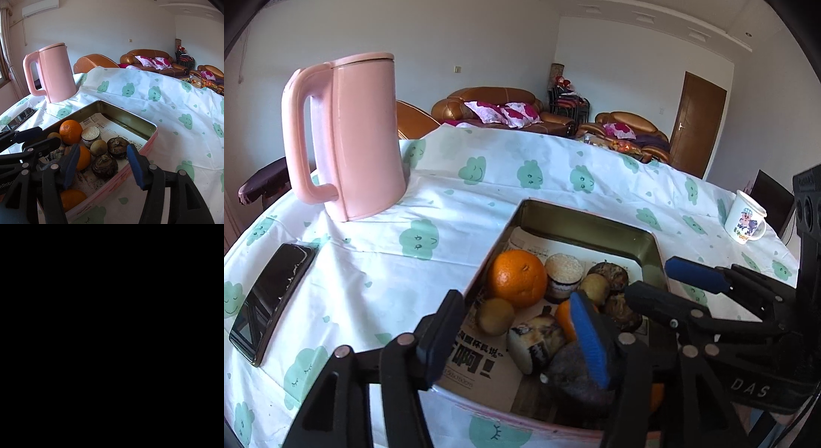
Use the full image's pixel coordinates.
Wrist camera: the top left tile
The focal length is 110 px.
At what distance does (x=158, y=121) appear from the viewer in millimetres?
233

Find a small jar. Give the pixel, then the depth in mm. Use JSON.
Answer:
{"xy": [91, 135], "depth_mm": 172}

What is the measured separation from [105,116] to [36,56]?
303mm

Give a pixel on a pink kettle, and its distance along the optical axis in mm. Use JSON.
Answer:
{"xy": [56, 72], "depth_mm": 312}

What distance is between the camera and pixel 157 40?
2680 millimetres

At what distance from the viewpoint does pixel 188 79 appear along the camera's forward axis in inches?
58.37

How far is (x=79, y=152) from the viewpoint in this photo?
10.4 centimetres

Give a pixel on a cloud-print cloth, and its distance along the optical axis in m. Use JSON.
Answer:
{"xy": [179, 107], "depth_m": 0.278}

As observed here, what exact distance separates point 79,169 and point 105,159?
0.043 meters

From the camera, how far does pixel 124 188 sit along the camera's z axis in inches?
4.79

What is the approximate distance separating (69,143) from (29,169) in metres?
0.115

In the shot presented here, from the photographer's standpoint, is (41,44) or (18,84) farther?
(41,44)

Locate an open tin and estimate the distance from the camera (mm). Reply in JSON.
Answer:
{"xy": [127, 118], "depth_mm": 209}

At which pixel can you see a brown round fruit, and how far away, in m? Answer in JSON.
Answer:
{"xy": [98, 147], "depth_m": 0.153}

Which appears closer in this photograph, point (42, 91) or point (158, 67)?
point (42, 91)

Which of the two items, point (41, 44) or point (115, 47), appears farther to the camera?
point (115, 47)

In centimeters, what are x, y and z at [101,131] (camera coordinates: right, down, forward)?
(-2.3, 4.0, 22.1)

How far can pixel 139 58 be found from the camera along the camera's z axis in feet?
7.246

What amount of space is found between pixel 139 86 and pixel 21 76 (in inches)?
89.78

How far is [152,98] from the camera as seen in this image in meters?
0.317

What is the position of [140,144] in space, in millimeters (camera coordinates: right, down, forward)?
(52, 58, 183)

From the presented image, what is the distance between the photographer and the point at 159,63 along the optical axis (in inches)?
90.27

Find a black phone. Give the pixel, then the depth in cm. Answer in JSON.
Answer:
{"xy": [20, 117], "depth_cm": 28.0}
